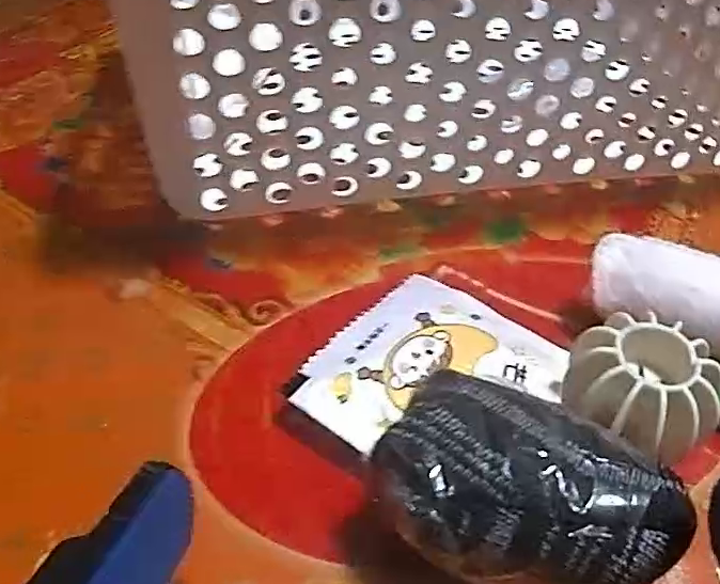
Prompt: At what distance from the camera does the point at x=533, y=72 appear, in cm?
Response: 20.2 cm

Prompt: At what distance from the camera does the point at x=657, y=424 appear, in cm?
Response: 14.5 cm

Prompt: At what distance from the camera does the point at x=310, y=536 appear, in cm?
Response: 16.0 cm

